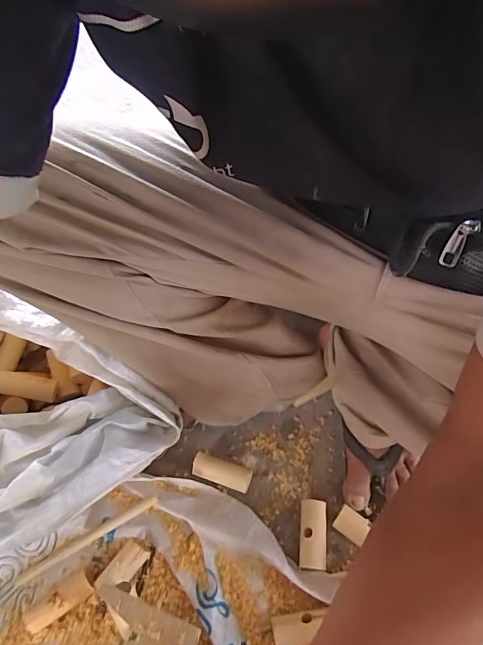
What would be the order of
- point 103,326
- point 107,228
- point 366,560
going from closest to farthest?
point 366,560 < point 107,228 < point 103,326

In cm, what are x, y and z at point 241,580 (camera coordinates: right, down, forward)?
(0.0, 29.8, 50.0)

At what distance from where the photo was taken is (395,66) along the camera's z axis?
0.611ft

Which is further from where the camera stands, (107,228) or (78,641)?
(78,641)

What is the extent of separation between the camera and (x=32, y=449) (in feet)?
1.535

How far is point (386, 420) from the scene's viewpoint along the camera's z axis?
49.0 cm

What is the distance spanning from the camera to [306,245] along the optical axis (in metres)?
0.365

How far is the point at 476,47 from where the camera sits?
0.511 feet

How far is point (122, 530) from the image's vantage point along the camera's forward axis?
1.773 feet

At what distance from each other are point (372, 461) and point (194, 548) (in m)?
0.243

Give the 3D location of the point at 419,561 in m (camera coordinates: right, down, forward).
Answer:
(0.098, 0.131, 0.237)

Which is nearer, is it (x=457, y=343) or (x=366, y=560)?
(x=366, y=560)

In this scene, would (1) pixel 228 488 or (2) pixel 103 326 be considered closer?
(2) pixel 103 326

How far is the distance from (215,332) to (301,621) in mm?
323

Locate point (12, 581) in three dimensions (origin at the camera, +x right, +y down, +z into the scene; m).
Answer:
(-0.275, 0.309, 0.517)

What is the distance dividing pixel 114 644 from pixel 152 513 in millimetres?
138

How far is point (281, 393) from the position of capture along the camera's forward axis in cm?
57.9

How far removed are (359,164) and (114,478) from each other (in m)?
0.383

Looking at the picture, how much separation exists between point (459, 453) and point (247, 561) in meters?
0.375

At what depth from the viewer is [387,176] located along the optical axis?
0.255 meters

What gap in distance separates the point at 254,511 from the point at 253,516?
2.4 cm

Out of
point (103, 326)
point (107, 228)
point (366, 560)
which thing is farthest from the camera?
point (103, 326)

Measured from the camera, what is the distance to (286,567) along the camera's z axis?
489 mm
